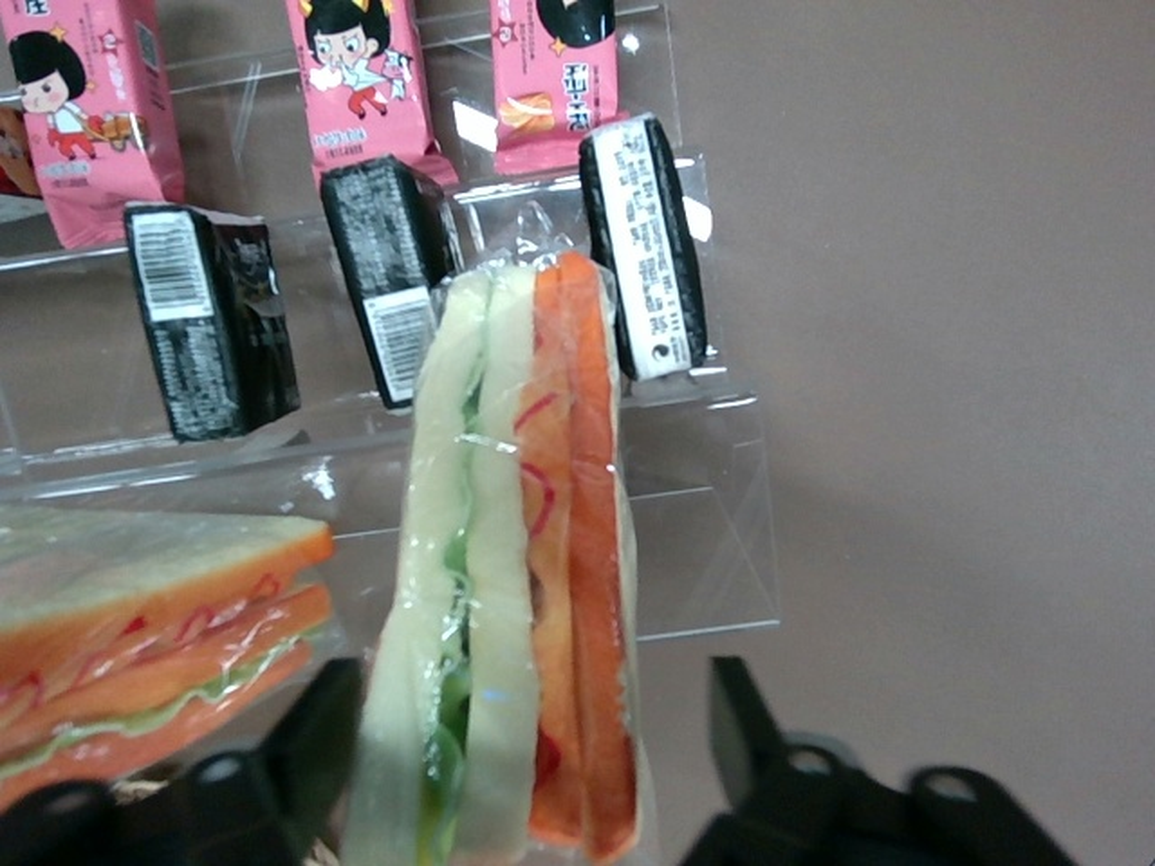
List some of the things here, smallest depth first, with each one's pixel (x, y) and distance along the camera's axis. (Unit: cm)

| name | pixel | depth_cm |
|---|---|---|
| wrapped sandwich | [498, 720] | 12.8 |
| wrapped sandwich | [127, 639] | 16.0 |
| black snack package | [632, 188] | 20.3 |
| black snack package | [387, 224] | 20.7 |
| black snack package | [210, 298] | 21.2 |
| pink snack package | [554, 60] | 26.9 |
| pink snack package | [365, 87] | 27.2 |
| pink snack package | [92, 78] | 27.4 |
| clear acrylic display rack | [83, 423] | 36.7 |

